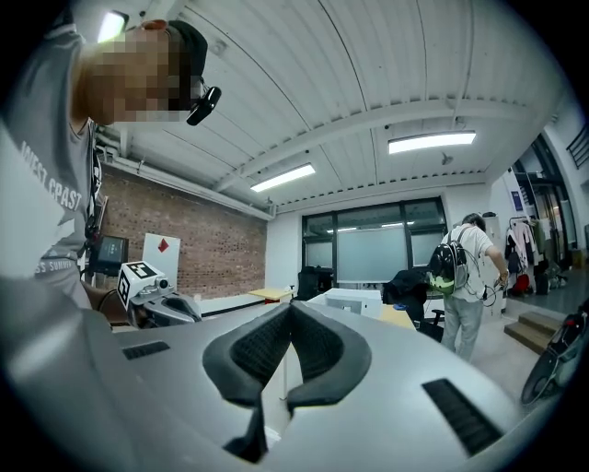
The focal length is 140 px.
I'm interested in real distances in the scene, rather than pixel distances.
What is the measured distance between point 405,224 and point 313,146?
2.802m

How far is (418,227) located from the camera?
2.544m

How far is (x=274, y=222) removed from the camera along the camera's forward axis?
4.409 meters

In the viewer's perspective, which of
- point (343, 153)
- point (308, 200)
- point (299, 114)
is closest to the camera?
point (299, 114)

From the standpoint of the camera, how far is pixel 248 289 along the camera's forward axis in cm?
368.0

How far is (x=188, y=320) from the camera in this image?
178 millimetres

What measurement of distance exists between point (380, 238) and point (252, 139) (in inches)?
132.48

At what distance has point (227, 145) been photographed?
1.826 meters

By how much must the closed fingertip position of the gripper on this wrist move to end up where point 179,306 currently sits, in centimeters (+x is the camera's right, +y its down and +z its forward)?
(-21.3, 8.8, 10.6)

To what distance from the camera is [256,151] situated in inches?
79.42

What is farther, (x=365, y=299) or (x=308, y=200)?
(x=308, y=200)

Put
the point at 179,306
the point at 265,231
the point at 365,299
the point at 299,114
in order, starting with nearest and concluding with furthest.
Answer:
the point at 179,306 → the point at 365,299 → the point at 299,114 → the point at 265,231

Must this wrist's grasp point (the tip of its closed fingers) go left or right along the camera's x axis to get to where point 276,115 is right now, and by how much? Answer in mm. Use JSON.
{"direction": "left", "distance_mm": 172}

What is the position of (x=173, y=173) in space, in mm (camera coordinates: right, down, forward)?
(-2544, -1326, 2319)

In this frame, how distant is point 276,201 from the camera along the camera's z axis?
3981 mm

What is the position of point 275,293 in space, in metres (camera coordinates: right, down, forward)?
(-0.264, 0.989, 2.234)

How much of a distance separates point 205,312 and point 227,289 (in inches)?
29.36

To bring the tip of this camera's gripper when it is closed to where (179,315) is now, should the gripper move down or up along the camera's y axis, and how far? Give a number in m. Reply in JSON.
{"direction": "down", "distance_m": 0.085}

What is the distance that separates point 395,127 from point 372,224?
2.327 m

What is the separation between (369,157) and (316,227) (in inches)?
95.50

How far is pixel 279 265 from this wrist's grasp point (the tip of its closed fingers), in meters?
4.031

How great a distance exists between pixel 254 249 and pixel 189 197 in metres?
2.212

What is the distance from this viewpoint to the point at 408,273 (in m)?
1.479

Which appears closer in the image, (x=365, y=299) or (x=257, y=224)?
(x=365, y=299)

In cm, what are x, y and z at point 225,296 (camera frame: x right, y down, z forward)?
(-161.9, 149.9, 304.9)

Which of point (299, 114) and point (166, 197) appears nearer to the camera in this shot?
point (299, 114)

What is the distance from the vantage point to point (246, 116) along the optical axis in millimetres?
1370
